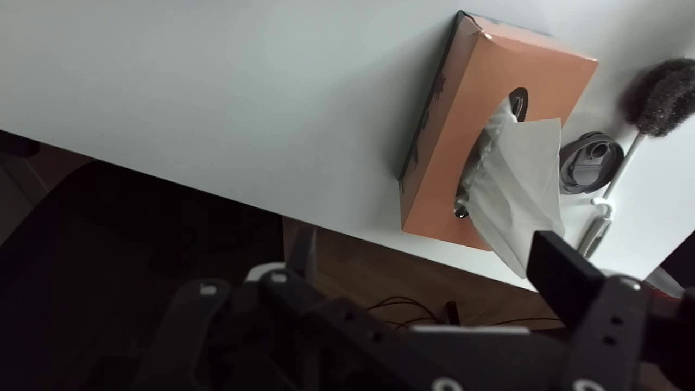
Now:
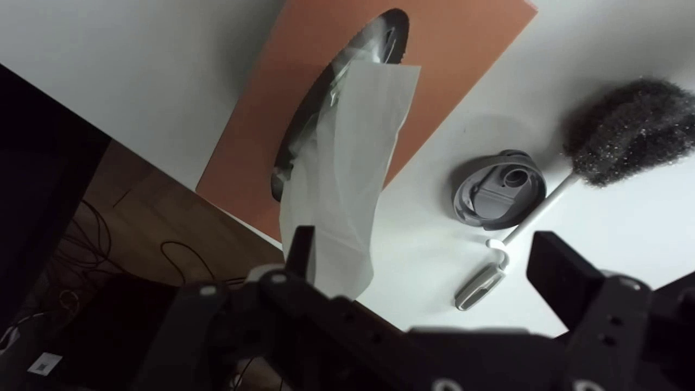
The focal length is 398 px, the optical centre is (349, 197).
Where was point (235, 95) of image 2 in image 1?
[384, 161]
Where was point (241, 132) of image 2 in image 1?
[431, 182]
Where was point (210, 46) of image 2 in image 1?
[363, 137]
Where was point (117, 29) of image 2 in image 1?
[299, 147]
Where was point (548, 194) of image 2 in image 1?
[626, 153]
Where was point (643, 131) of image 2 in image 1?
[680, 94]
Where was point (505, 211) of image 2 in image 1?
[598, 175]
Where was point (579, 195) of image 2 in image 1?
[649, 147]
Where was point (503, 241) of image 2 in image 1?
[603, 196]
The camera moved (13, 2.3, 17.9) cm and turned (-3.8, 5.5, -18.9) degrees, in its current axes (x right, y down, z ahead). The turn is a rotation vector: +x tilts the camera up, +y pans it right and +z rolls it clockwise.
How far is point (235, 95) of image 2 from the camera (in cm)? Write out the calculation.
In image 1: (384, 161)
Lens distortion: small
Without the rotation = (384, 161) rotated by (3.8, -5.5, 18.9) degrees = (361, 142)
Disparity in x = 361 - 235 = 126 px
Pixels from centre = 361 - 349 = 12 px
Depth = (focal length * move right - pixels from centre * move ahead) / disparity = (398 * 13 - 12 * 17.9) / 126 = (5174 - 214.8) / 126 = 4959.2 / 126 = 39.4 cm
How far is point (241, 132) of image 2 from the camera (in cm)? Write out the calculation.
In image 1: (431, 182)
Lens distortion: small
Without the rotation = (431, 182) rotated by (3.8, -5.5, 18.9) degrees = (397, 177)
Disparity in x = 397 - 241 = 156 px
Pixels from centre = 397 - 349 = 48 px
Depth = (focal length * move right - pixels from centre * move ahead) / disparity = (398 * 13 - 48 * 17.9) / 156 = (5174 - 859.2) / 156 = 4314.8 / 156 = 27.7 cm
